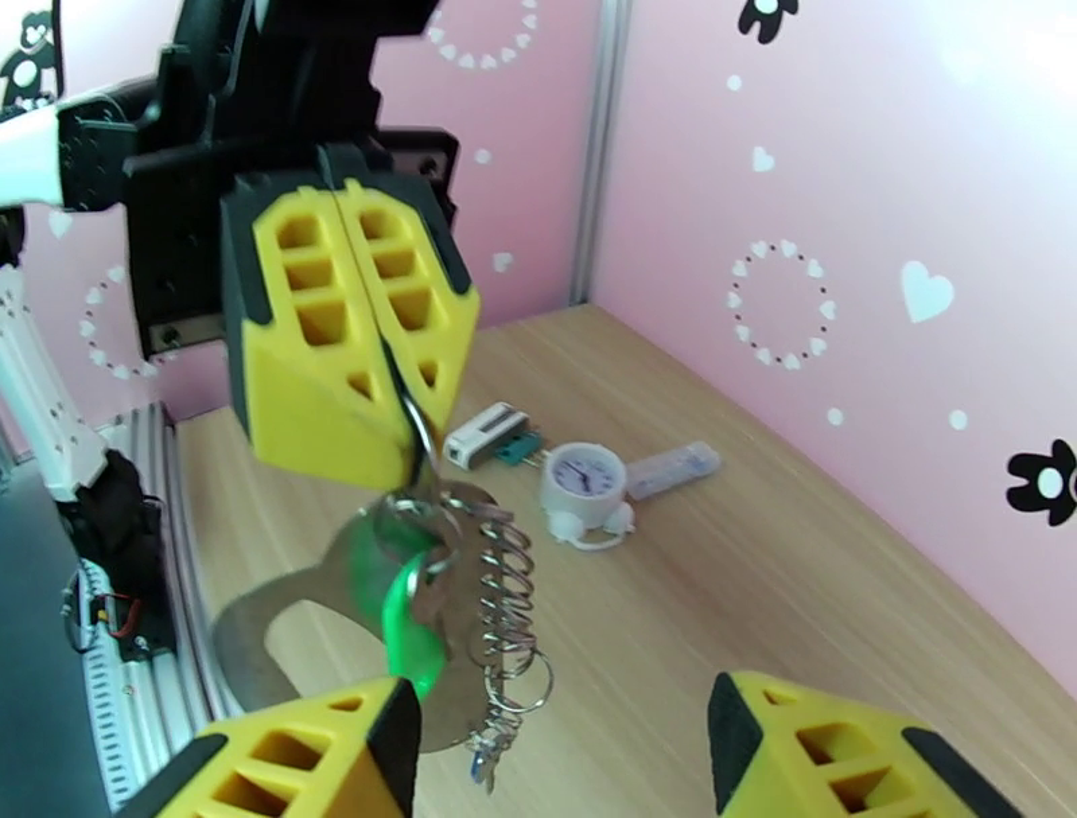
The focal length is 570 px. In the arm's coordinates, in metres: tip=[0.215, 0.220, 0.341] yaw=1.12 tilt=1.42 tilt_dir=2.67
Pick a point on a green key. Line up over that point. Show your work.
Green key: at (408, 633)
Where the gripper would land: below the picture
Error right in the picture ≈ -0.034 m
Error up in the picture ≈ 0.021 m
Picture right, in the arm's axes = (cos(yaw), sin(yaw)) = (cos(1.12), sin(1.12)) = (0.436, 0.900)
Picture up, in the arm's axes = (-sin(yaw), cos(yaw)) = (-0.900, 0.436)
Move = error right * picture right + error up * picture up = -0.034 * (0.436, 0.900) + 0.021 * (-0.900, 0.436) = (-0.034, -0.021) m
Target = tip + move = (0.215, 0.220) + (-0.034, -0.021) = (0.181, 0.199) m
Length of the move = sqrt((-0.034)^2 + (-0.021)^2) = 0.040 m
Lined up already (within 0.02 m)? 0.040 >= 0.02, so no
